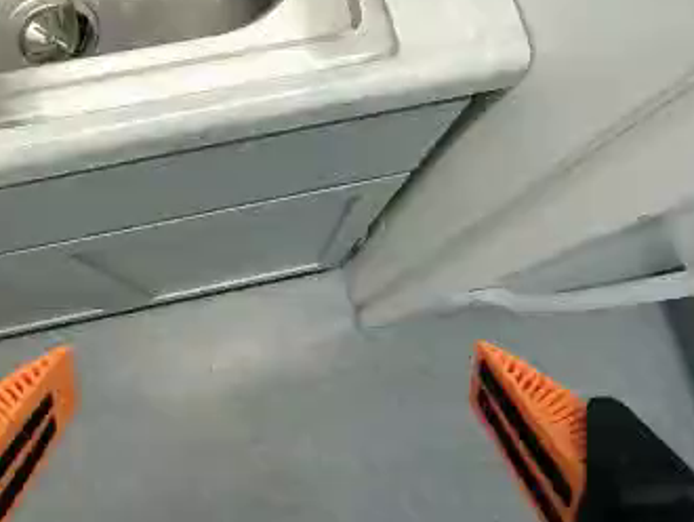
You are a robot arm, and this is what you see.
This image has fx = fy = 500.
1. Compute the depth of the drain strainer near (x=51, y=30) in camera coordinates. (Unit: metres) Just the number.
0.546
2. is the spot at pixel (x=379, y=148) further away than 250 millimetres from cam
Yep.
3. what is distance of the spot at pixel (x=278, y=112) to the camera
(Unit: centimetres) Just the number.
35.1
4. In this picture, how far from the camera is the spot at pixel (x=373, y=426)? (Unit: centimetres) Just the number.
119.8
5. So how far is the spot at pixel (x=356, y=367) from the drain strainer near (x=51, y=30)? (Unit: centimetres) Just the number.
93.0
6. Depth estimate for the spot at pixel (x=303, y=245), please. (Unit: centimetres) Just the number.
86.1
